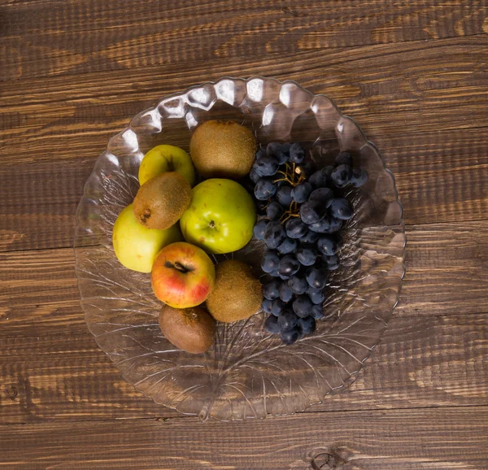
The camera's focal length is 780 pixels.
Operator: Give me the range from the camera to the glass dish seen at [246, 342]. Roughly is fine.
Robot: ~30 inches
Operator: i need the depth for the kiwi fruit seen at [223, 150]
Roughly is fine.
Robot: ~28 inches
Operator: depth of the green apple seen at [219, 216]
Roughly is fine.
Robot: ~28 inches
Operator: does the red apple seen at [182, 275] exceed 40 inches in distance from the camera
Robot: no
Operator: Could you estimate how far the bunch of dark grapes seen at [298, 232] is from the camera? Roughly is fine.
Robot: ~27 inches
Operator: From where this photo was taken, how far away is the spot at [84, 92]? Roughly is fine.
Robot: ~33 inches
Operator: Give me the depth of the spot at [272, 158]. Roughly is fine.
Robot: ~28 inches
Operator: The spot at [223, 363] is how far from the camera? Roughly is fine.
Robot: ~30 inches
